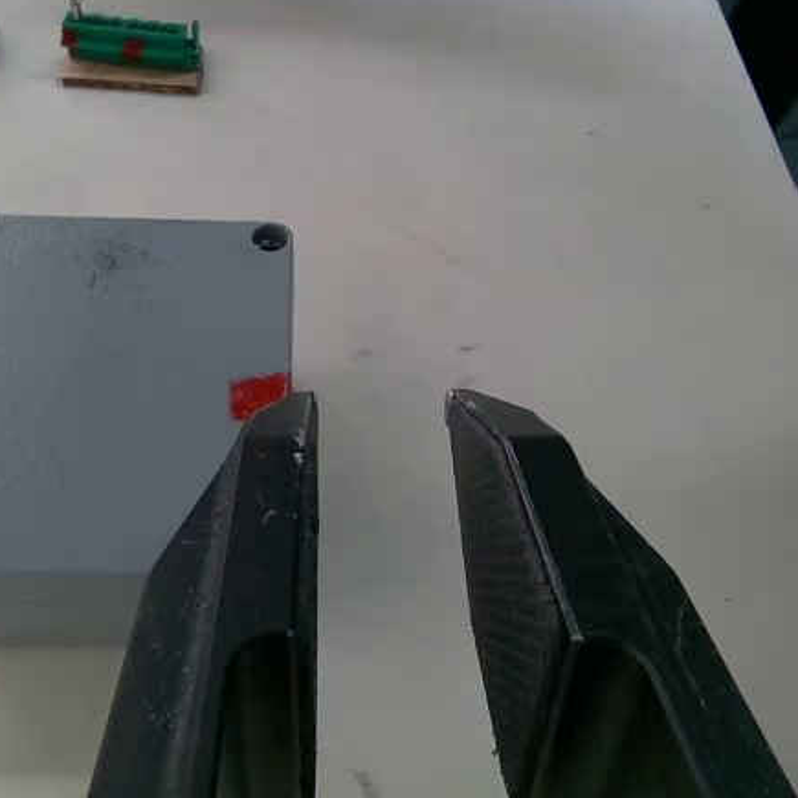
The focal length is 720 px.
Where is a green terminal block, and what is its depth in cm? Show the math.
Position in the image: (96, 37)
Edge pixels: (61, 22), (200, 50)
Apparent size = sqrt((200 - 61)**2 + (50 - 22)**2) = 142 px
True size ~ 4.7 cm
Depth = focal length * true size / apparent size = 720 * 4.7 / 142 = 23.8 cm
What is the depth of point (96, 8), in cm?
27.6
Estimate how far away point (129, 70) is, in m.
0.253
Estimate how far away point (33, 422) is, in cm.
12.4
